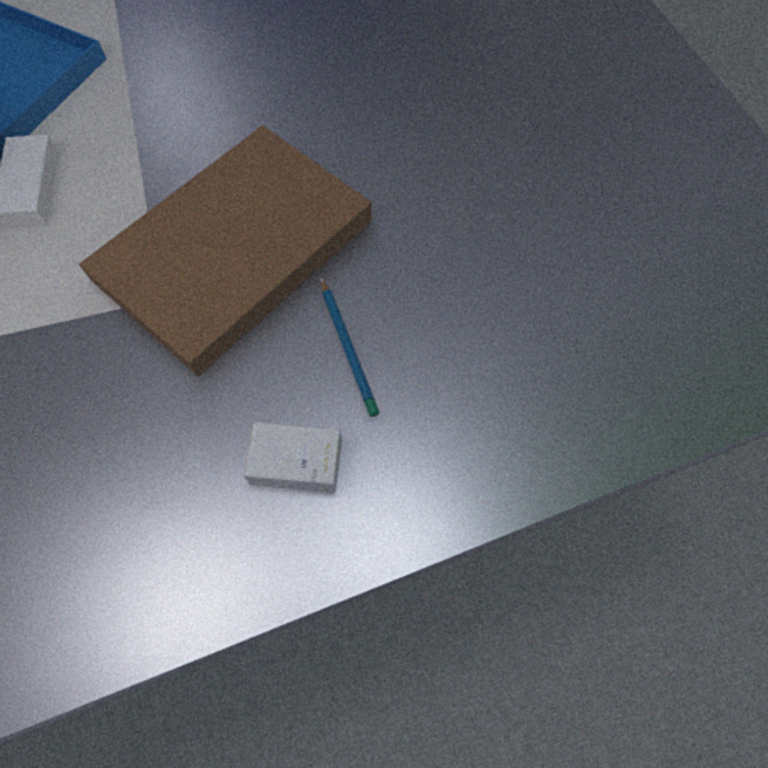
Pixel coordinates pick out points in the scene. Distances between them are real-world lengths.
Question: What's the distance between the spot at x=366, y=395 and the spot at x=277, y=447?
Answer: roughly 6.8 centimetres

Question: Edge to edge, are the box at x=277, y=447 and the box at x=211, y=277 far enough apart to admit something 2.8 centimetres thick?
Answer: yes

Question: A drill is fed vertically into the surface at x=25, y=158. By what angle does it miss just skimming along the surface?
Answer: roughly 90 degrees

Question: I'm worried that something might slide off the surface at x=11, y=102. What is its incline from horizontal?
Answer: roughly 0 degrees

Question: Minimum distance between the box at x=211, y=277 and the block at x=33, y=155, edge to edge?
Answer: roughly 6.4 centimetres

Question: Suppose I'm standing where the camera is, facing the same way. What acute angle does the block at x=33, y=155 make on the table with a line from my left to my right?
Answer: roughly 84 degrees

